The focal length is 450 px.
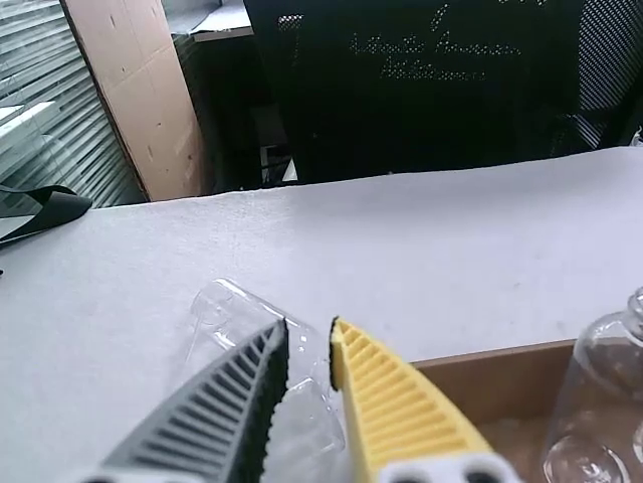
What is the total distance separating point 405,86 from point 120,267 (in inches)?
13.39

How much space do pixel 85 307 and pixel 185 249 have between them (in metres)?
0.090

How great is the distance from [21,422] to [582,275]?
37.3 centimetres

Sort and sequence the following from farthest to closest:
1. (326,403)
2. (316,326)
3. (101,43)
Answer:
(101,43)
(316,326)
(326,403)

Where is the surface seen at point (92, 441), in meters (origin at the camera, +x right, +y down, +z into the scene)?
(-0.129, 0.112, 0.255)

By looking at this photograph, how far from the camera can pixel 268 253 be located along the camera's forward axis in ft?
1.242

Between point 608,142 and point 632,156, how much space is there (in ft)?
0.423

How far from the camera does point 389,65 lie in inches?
18.69

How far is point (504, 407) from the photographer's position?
229 mm

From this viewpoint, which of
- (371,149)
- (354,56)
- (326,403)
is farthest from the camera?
(371,149)

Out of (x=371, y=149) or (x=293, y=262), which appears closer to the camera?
(x=293, y=262)

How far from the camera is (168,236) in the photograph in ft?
1.366

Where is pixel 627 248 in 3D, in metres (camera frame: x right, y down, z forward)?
(0.224, 0.004, 0.333)

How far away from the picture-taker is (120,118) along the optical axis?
0.845 m

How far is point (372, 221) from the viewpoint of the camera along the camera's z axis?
397 millimetres

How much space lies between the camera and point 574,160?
0.443 m

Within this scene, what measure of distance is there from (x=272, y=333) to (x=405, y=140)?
1.512 ft

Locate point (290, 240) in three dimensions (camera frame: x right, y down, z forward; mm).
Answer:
(-27, -1, 389)

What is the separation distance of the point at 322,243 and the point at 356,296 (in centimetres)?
7.3

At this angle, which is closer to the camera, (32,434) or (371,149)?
(32,434)

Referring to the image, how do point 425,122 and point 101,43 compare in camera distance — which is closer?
point 425,122

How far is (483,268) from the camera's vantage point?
1.092 feet

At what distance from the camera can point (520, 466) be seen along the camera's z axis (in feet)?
0.702
